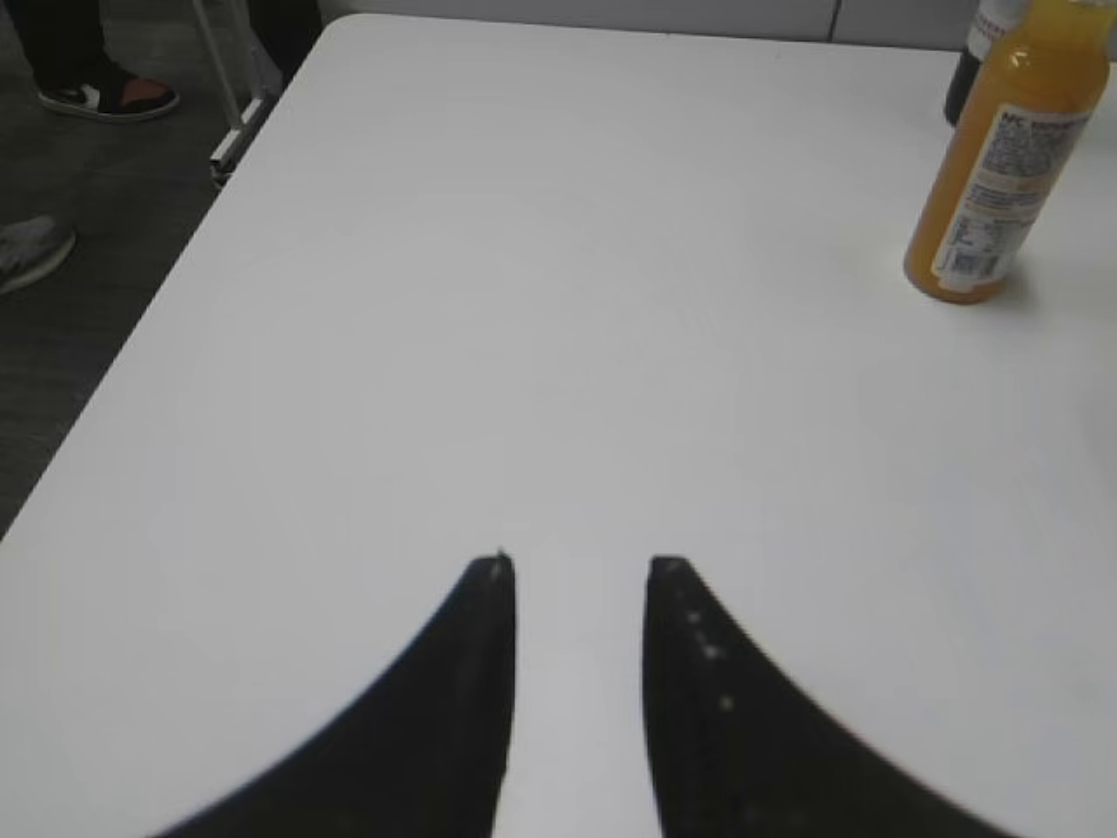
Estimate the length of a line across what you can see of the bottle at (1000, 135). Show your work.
True size ≈ 5.2 cm
Edge pixels: (962, 116), (1062, 167)
Apparent size = √((1062 - 962)² + (167 - 116)²) = 112 px
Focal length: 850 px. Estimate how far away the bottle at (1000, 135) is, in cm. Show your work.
Depth = focal length · true size / apparent size = 850 · 5.2 / 112 = 39.5 cm
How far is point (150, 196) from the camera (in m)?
1.726
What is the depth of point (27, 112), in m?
1.944
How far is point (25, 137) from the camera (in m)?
1.880
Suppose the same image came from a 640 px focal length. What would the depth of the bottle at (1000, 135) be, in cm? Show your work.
Depth = focal length · true size / apparent size = 640 · 5.2 / 112 = 29.7 cm
